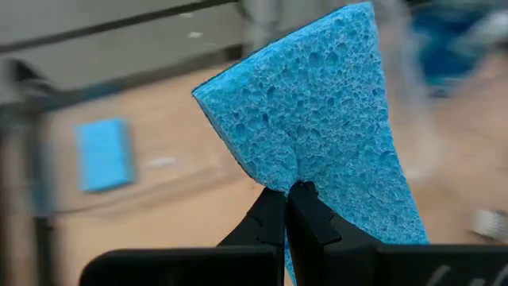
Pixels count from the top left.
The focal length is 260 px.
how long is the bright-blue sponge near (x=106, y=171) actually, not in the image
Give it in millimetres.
The estimate for the length of the bright-blue sponge near (x=106, y=171) is 100 mm.
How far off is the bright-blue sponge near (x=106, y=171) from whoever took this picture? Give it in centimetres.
Looking through the camera, the bright-blue sponge near (x=106, y=171) is about 35.3 cm away.
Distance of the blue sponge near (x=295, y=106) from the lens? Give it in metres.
In camera coordinates, the blue sponge near (x=295, y=106) has a depth of 0.093 m.
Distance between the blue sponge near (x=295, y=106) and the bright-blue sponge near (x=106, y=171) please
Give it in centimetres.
From the blue sponge near (x=295, y=106) to the bright-blue sponge near (x=106, y=171) it is 34.5 cm.
